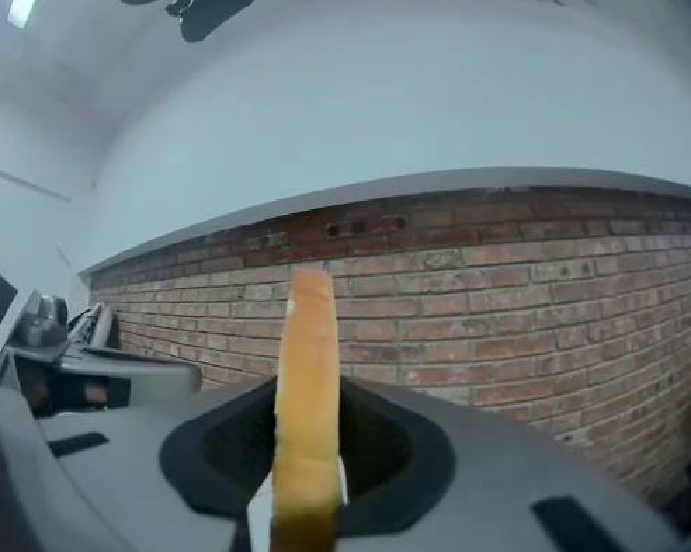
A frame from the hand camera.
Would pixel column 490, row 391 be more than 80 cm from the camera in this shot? No.
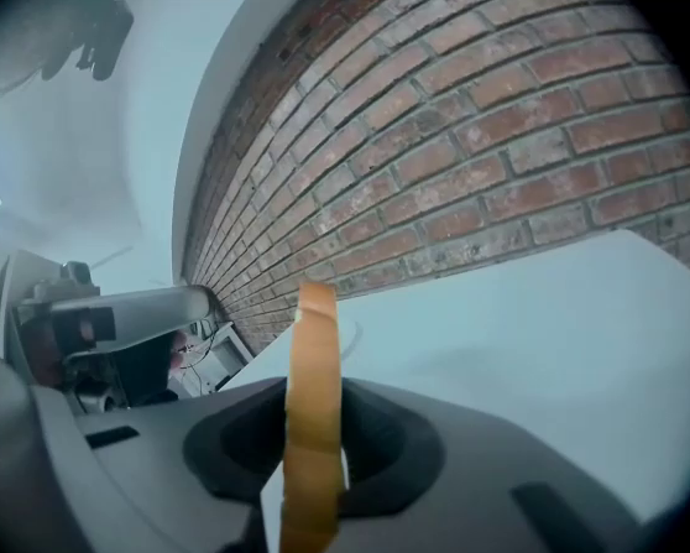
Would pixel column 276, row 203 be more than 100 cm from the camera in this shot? No.
